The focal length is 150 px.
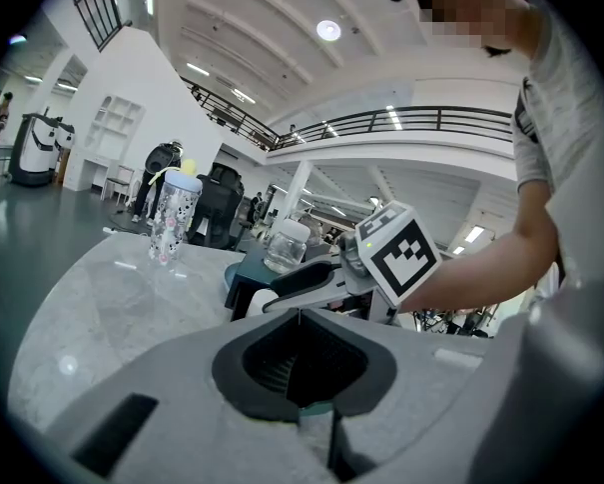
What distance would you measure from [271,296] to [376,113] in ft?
12.542

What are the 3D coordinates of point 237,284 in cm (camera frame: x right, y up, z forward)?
(-10.3, -6.8, 22.4)

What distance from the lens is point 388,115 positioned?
7.227 feet

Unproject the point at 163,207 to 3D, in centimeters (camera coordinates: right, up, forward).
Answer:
(-28.3, 6.8, 23.6)

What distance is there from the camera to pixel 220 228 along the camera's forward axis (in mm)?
1349

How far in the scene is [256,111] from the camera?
424.6 centimetres

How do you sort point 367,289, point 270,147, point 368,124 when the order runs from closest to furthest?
point 367,289 < point 368,124 < point 270,147

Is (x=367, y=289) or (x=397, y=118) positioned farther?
(x=397, y=118)

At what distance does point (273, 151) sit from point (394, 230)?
217.84 inches

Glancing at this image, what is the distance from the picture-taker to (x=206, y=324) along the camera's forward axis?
21.3 cm

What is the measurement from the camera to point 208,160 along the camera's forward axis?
2787mm

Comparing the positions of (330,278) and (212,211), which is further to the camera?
(212,211)

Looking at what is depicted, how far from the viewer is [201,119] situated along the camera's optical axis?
2.325 meters

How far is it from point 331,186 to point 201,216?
4151mm

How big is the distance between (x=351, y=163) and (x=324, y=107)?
2292mm

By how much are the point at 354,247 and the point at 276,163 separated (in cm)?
505.7

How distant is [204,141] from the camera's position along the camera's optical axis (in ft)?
8.431

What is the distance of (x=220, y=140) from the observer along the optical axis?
2816 millimetres

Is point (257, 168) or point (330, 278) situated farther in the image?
point (257, 168)

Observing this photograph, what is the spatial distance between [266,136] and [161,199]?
583.5 cm

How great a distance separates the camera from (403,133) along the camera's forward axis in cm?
171.9

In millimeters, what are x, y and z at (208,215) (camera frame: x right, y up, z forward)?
(-882, 244, 1262)

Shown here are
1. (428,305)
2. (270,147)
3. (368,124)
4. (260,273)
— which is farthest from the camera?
(270,147)
